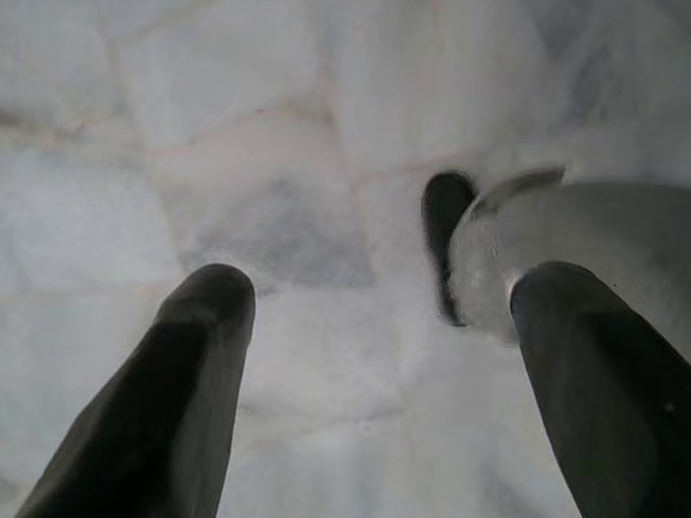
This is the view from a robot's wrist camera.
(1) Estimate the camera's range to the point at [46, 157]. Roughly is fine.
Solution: 63 cm
